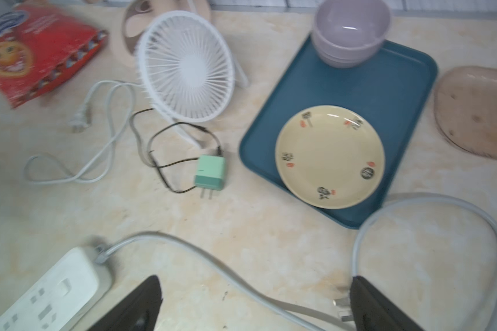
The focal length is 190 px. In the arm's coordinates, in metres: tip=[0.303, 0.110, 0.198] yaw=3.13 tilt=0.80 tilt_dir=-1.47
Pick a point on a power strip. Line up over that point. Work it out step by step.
Power strip: at (72, 286)
Where the gripper would land: (272, 249)
Offset right in the picture ≈ -0.264 m
Offset up in the picture ≈ -0.045 m
Picture right, in the arm's axes = (cos(yaw), sin(yaw)) = (cos(3.13), sin(3.13)) = (-1.000, 0.012)
Picture up, in the arm's axes = (-sin(yaw), cos(yaw)) = (-0.012, -1.000)
Move = offset right * picture right + offset up * picture up = -0.264 * (-1.000, 0.012) + (-0.045) * (-0.012, -1.000) = (0.265, 0.042) m
New position = tip + move = (0.303, 0.110) + (0.265, 0.042) = (0.568, 0.152) m
Length of the move = sqrt(0.265^2 + 0.042^2) = 0.268 m
Lined up before the move (within 0.02 m)? 0.268 >= 0.02, so no
